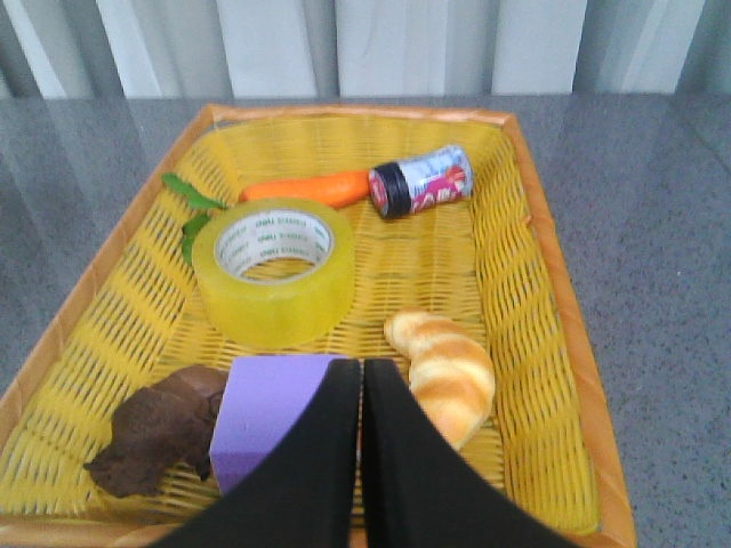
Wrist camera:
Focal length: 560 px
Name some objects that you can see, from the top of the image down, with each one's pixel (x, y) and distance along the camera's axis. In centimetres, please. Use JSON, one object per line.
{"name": "black and pink can", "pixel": [399, 188], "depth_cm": 45.6}
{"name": "orange carrot", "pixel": [338, 190], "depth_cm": 47.9}
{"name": "yellow wooden tray", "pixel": [491, 262], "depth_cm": 41.6}
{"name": "yellow tape roll", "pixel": [303, 307], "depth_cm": 36.4}
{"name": "croissant", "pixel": [451, 376], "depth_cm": 30.9}
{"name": "purple box", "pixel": [263, 396], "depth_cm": 27.5}
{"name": "brown crumpled object", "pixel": [163, 424], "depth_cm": 29.6}

